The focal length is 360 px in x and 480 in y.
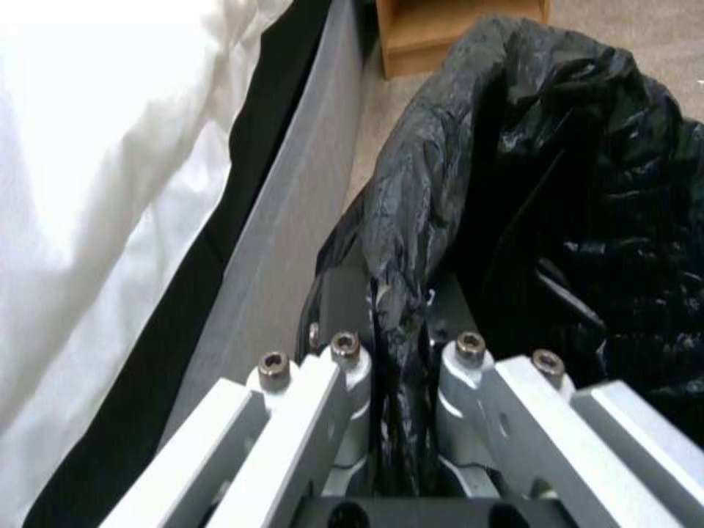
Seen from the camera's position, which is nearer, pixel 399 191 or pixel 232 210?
pixel 399 191

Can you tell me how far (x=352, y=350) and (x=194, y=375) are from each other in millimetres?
344

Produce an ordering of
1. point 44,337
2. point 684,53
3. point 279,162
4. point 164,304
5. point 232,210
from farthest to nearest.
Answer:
point 684,53
point 279,162
point 232,210
point 164,304
point 44,337

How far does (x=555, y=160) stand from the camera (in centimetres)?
16.0

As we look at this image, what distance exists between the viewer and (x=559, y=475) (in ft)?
0.229

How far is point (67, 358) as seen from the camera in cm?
20.8

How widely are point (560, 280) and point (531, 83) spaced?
0.087 meters

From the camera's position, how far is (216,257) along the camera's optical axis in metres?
0.435

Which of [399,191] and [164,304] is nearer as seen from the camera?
[399,191]

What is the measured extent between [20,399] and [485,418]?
23.0 cm

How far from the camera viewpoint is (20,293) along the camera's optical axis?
175 millimetres

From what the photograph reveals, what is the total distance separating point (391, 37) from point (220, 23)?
0.759m

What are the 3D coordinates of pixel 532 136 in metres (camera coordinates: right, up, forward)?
(0.076, 0.040, 0.150)

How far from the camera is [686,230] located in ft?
0.553

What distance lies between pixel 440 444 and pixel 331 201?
2.004 ft

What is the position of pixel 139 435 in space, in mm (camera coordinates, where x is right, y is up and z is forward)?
(-194, -119, 326)

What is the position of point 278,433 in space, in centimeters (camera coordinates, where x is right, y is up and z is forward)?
(-1.5, -2.7, 7.6)

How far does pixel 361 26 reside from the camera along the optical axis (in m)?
0.977

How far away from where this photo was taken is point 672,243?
172mm

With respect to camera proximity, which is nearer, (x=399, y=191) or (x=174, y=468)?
(x=174, y=468)

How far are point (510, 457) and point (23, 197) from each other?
0.731 ft

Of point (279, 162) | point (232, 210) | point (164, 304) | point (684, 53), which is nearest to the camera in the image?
point (164, 304)

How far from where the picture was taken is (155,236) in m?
0.255
